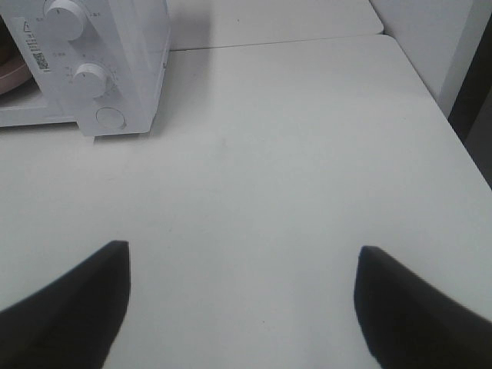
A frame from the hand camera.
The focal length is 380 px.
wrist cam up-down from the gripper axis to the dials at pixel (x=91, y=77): 2.0 centimeters up
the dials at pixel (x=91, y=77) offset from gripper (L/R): 17.4 centimeters to the left
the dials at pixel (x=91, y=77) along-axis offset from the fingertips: 36.0 centimeters
